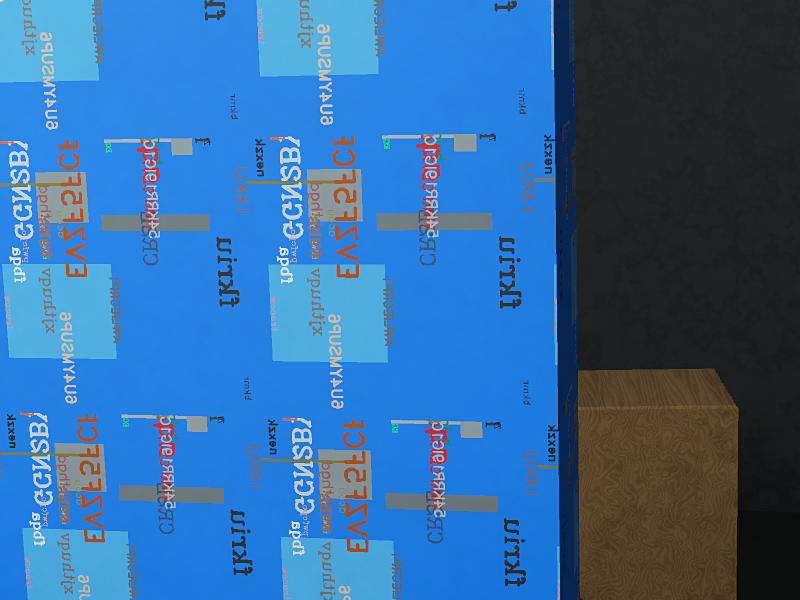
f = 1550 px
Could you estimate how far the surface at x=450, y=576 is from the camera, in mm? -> approx. 331 millimetres
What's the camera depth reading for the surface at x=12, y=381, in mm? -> approx. 341 millimetres
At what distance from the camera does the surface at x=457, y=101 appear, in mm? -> approx. 312 millimetres
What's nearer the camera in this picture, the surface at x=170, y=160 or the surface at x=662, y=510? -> the surface at x=170, y=160
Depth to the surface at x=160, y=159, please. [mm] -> approx. 326 millimetres
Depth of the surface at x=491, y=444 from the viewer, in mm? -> approx. 324 millimetres
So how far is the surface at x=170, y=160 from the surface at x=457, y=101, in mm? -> approx. 62 millimetres
